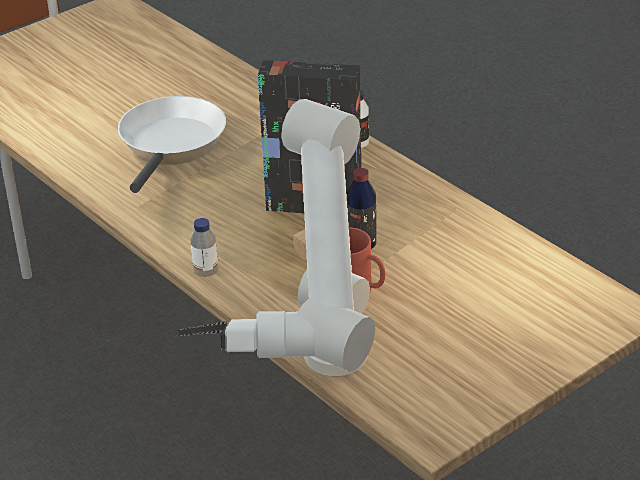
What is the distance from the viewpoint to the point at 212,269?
292.1 cm

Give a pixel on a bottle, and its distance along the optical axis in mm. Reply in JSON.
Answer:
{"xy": [362, 204], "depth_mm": 2911}

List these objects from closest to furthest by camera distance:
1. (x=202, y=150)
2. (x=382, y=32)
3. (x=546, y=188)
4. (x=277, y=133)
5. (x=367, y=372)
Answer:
1. (x=367, y=372)
2. (x=277, y=133)
3. (x=202, y=150)
4. (x=546, y=188)
5. (x=382, y=32)

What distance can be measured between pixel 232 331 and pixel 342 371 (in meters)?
0.516

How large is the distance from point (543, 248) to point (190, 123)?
0.892 meters

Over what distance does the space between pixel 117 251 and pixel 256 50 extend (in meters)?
1.195

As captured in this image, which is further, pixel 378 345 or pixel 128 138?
pixel 128 138

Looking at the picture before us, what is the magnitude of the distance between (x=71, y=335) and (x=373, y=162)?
1105mm

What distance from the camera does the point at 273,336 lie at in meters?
2.217

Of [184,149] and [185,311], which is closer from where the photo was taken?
[184,149]

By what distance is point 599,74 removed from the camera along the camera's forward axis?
16.138ft

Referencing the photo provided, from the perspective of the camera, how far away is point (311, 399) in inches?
145.04

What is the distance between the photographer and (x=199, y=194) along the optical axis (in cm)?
315.7

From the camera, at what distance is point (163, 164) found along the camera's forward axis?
3255mm

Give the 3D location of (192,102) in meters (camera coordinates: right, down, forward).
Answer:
(-0.290, -0.313, 3.394)

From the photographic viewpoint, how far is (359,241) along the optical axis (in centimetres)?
285.9

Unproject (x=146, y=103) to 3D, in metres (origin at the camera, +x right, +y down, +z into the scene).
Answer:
(-0.393, -0.309, 3.383)

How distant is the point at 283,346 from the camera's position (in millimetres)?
2221
